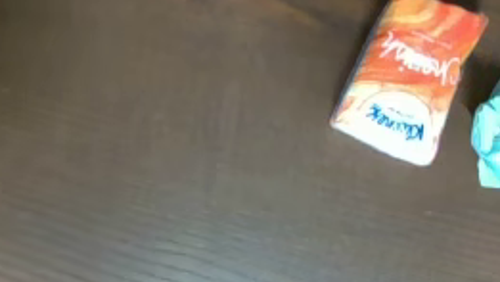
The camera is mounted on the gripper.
Where along the depth axis is the little orange packet, counting from the camera? (in inches) Answer in a sentence.
The depth is 11.3 inches.
What's the biggest dimension of the little orange packet? (in inches) Answer in a sentence.
I'd put the little orange packet at 2.9 inches.
What does the little orange packet measure across? (in inches) Tell me briefly.
About 1.8 inches, judging by the image.
